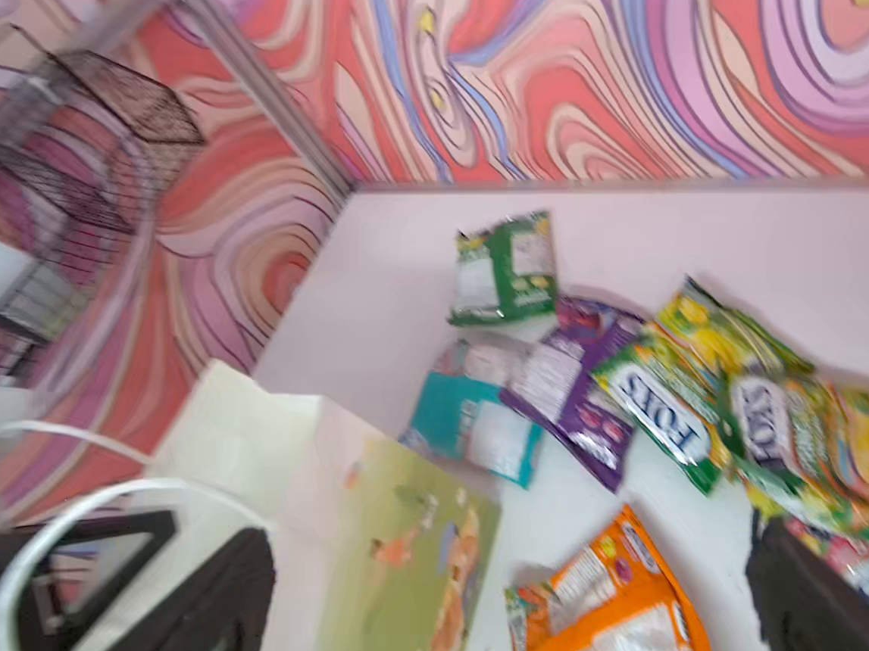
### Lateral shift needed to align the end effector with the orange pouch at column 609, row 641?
right 7.4 cm

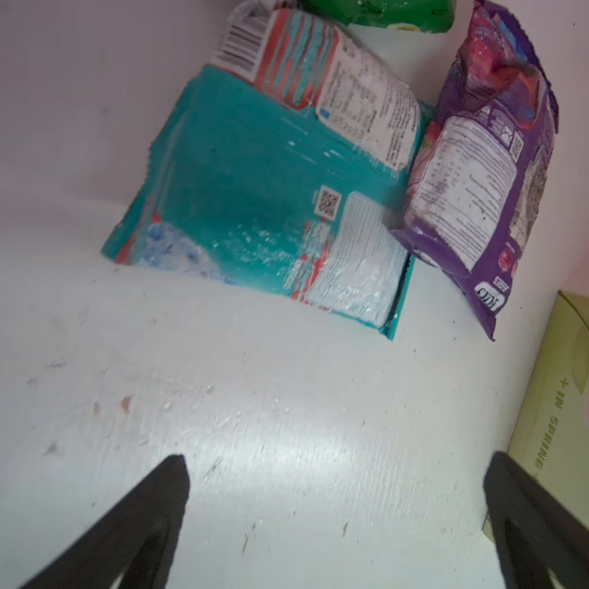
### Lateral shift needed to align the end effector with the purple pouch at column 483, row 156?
right 7.9 cm

